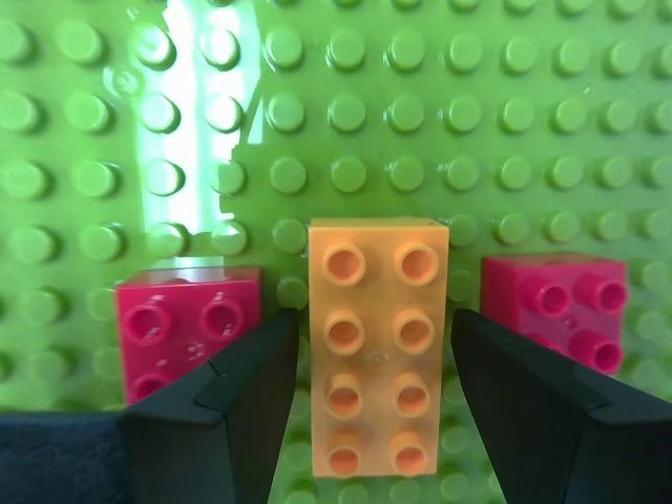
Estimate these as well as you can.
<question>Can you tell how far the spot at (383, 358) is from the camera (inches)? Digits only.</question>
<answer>4.1</answer>
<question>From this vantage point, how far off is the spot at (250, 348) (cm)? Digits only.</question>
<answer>7.9</answer>
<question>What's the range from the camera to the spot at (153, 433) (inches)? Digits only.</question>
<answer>1.5</answer>
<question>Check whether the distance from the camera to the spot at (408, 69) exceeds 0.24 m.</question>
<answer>No</answer>
